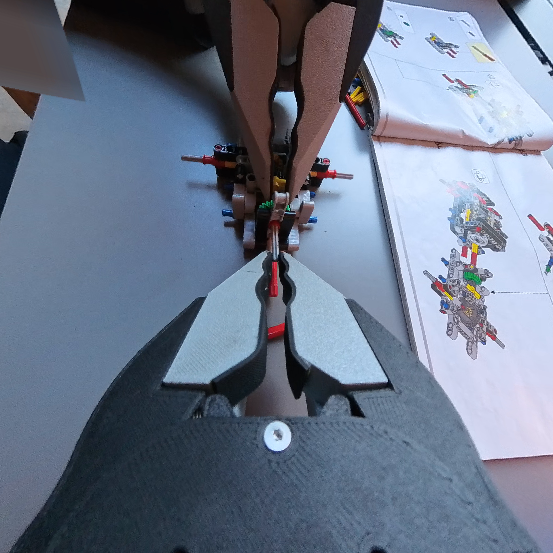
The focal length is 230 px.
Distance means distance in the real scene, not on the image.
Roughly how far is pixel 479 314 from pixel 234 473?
0.205 m

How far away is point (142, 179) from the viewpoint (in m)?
0.181

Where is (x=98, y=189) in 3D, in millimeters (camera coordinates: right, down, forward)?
(-133, -65, 173)

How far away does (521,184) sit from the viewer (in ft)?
0.736

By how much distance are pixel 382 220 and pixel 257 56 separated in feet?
0.466

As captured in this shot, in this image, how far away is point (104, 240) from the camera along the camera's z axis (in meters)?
0.161

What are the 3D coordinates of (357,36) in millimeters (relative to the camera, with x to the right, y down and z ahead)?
(43, -128, 123)

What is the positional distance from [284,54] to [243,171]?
77 mm

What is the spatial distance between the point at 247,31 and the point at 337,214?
124mm

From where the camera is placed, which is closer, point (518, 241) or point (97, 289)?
point (97, 289)

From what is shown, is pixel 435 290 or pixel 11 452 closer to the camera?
pixel 11 452

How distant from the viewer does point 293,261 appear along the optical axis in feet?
0.399

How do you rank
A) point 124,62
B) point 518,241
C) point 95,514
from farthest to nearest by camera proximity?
point 124,62 > point 518,241 > point 95,514

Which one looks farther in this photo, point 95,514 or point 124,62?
point 124,62

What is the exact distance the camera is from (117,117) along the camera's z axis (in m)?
0.199

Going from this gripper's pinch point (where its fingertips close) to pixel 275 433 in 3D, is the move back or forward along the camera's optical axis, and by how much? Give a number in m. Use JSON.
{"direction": "back", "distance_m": 0.101}

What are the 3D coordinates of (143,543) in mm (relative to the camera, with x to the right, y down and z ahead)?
(-21, 42, 37)

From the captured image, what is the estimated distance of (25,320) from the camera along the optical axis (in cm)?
13.8

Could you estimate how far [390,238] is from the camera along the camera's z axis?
7.50 inches

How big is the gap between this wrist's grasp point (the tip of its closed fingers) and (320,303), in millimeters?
67

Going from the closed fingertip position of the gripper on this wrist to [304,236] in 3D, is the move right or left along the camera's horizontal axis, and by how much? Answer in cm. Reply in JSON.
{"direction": "right", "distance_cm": 2.2}

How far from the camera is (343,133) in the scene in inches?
8.90

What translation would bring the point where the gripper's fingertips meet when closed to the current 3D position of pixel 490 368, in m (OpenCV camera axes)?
(0.148, 0.077, 0.007)

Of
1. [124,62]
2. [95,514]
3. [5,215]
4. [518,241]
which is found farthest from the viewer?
[124,62]

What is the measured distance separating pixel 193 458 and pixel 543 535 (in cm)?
22.0

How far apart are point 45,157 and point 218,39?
159mm

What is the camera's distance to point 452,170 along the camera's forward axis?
0.220 m
